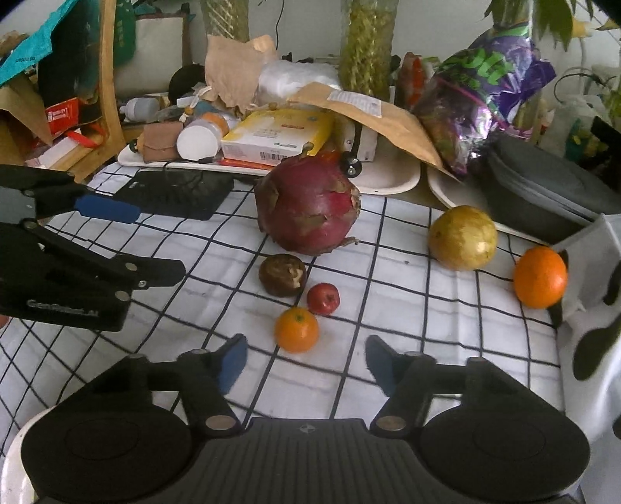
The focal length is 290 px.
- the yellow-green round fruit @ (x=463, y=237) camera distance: 19 cm
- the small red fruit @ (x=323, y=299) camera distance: 19 cm
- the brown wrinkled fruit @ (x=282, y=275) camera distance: 20 cm
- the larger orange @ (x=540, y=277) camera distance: 17 cm
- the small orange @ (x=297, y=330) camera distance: 17 cm
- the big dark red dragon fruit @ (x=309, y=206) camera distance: 19 cm
